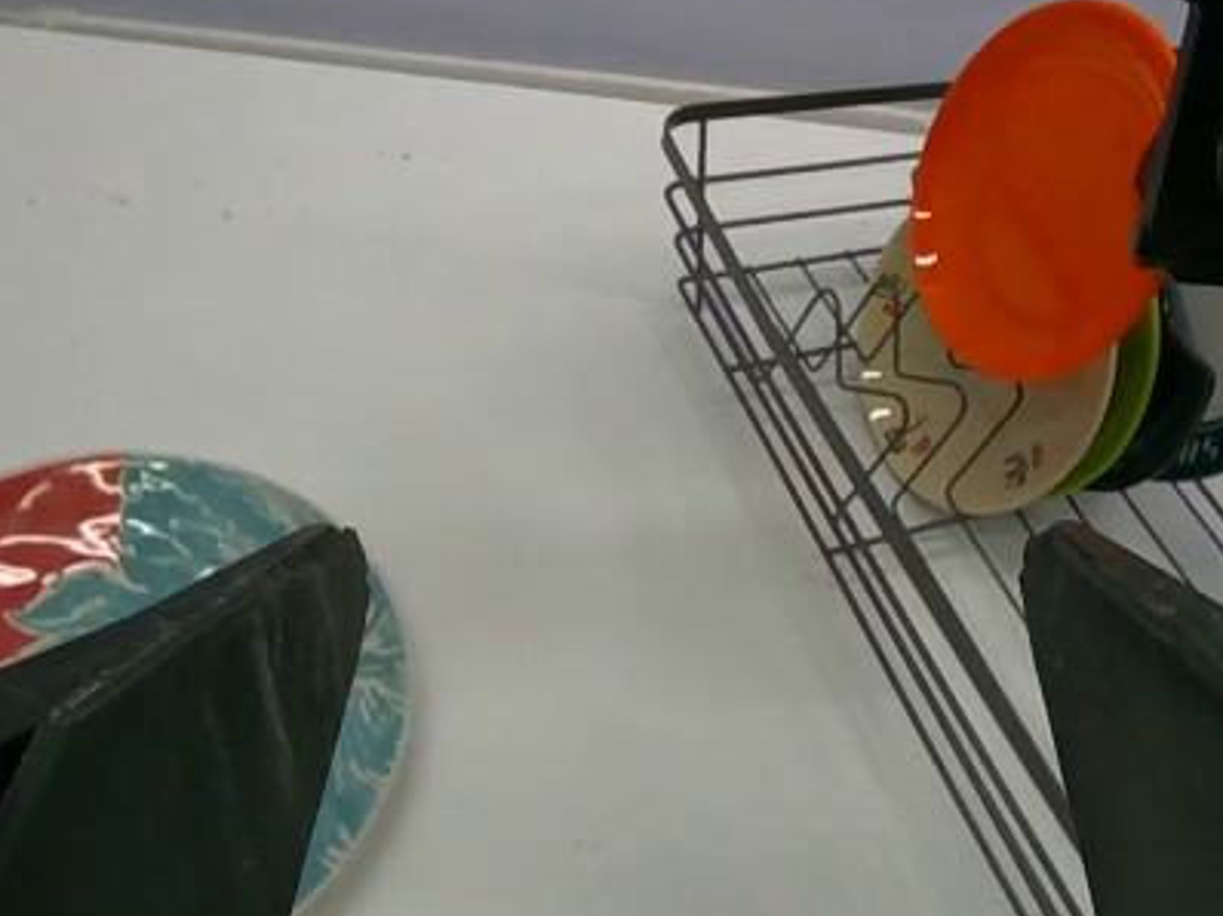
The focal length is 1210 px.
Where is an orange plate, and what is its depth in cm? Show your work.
Pixel: (1037, 142)
Opposite edges: (1027, 380), (1052, 3)
Size in pixels = sqrt((1052 - 1027)**2 + (380 - 3)**2) = 378 px
True size ~ 14.9 cm
Distance from the camera = focal length * true size / size in pixels = 1210 * 14.9 / 378 = 47.7 cm
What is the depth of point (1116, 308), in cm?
45.1
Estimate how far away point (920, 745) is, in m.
0.486
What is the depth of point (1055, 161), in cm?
47.9
